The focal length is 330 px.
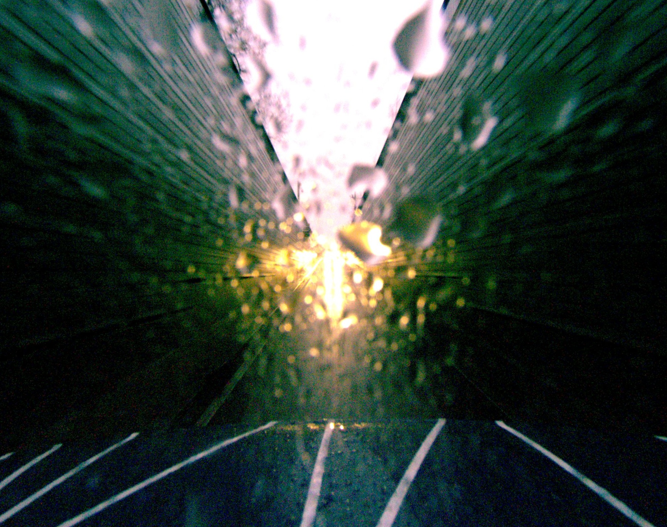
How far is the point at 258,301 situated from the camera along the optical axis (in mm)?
10960

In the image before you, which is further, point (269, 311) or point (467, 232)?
point (269, 311)

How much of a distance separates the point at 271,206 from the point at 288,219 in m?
5.08

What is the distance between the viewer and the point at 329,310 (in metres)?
9.12

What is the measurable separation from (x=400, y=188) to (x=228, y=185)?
562cm

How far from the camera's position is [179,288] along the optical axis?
540 cm

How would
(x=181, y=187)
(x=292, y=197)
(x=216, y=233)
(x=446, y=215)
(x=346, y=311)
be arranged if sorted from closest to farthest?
(x=181, y=187), (x=446, y=215), (x=216, y=233), (x=346, y=311), (x=292, y=197)

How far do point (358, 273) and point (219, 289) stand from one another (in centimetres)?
1351

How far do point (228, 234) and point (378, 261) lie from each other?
10.1 m

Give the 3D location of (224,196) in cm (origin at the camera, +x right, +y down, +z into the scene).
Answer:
(-256, -158, 766)

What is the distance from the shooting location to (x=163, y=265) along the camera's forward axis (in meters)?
4.93

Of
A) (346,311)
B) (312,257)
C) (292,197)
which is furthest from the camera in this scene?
(312,257)

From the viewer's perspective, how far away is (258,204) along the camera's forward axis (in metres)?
11.3

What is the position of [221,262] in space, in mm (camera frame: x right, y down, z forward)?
(-2591, -11, 7604)

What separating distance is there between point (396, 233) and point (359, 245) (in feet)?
55.5

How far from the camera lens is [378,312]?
8449 mm

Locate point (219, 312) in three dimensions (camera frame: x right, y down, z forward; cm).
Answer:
(-257, 111, 743)

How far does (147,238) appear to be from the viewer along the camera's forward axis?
4492 mm

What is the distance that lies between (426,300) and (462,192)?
10.6ft

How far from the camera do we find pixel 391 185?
1253cm

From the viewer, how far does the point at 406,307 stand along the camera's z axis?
9.20 metres

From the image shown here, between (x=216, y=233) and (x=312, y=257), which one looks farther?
(x=312, y=257)

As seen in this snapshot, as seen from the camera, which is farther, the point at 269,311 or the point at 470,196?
the point at 269,311
